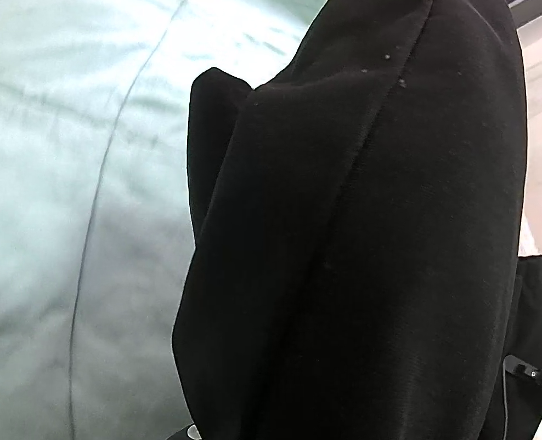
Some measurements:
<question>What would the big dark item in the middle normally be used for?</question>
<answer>It looks like a piece of clothing, which would be worn on the body.</answer>
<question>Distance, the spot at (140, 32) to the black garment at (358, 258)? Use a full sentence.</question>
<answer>In the real scene, the spot at (140, 32) and the black garment at (358, 258) are separated by 46.7 cm, point to point.</answer>
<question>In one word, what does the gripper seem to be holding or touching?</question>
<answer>Fabric</answer>
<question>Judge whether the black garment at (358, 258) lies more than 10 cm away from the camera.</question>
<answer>no</answer>
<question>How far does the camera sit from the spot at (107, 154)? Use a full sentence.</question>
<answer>The distance between the camera and the spot at (107, 154) comes out to 30.0 cm.</answer>
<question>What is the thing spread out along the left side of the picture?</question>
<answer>A pale mint-green quilt</answer>
